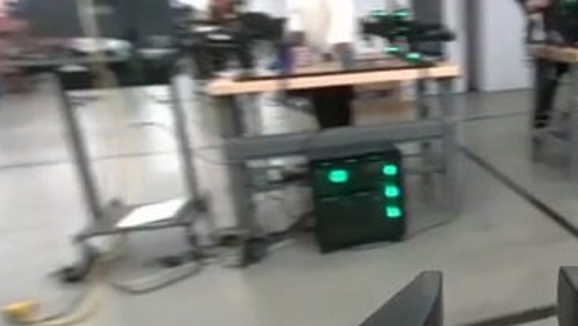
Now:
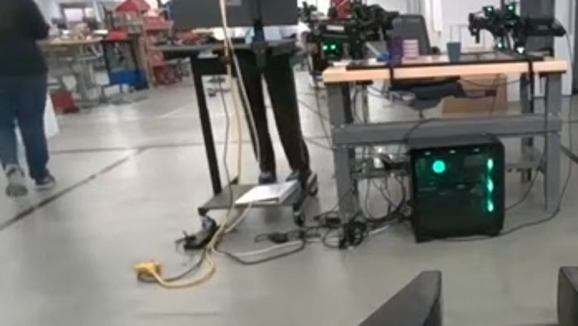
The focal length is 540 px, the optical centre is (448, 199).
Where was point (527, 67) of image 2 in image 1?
[420, 73]
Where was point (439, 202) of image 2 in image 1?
[341, 211]
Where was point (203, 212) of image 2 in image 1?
[81, 239]
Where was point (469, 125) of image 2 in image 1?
[366, 133]
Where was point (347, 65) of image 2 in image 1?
[235, 76]
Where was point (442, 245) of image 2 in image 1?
[348, 254]
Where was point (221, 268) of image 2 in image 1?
[107, 300]
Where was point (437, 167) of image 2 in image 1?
[337, 176]
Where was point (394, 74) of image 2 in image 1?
[286, 84]
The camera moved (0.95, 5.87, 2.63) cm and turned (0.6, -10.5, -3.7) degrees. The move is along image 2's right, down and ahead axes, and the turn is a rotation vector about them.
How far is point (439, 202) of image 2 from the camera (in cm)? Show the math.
In image 1: (341, 211)
Lens distortion: small
With the camera's turn undone = (341, 211) rotated by (-0.6, 10.5, 3.7) degrees = (441, 213)
Disparity in y = 213 - 202 = 11 px
Pixels from centre = 213 - 199 = 14 px
Depth = (focal length * move down - pixels from centre * move ahead) / disparity = (540 * 5.87 - 14 * 2.63) / 11 = (3169.8 - 36.82) / 11 = 3132.98 / 11 = 284.8 cm
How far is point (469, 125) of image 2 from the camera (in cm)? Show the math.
In image 1: (366, 133)
Lens distortion: small
With the camera's turn undone = (366, 133) rotated by (-0.6, 10.5, 3.7) degrees = (470, 137)
Disparity in y = 137 - 125 = 12 px
Pixels from centre = 137 - 199 = -62 px
Depth = (focal length * move down - pixels from centre * move ahead) / disparity = (540 * 5.87 - (-62) * 2.63) / 12 = (3169.8 - (-163.06)) / 12 = 3332.86 / 12 = 277.7 cm
